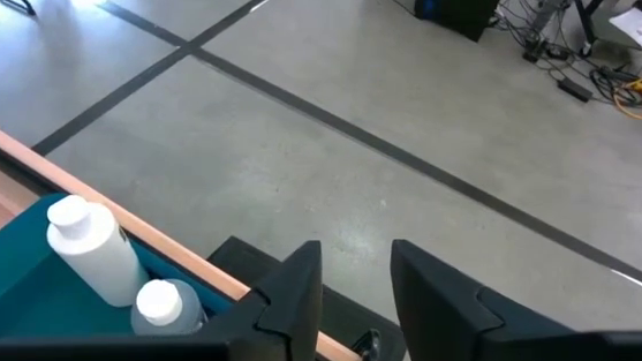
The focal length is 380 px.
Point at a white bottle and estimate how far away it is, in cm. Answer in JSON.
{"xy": [85, 238], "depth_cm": 29.8}
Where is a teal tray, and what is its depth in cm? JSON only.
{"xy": [27, 296], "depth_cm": 39.9}
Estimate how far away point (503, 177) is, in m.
1.718
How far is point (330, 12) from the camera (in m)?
2.271
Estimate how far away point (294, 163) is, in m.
1.598
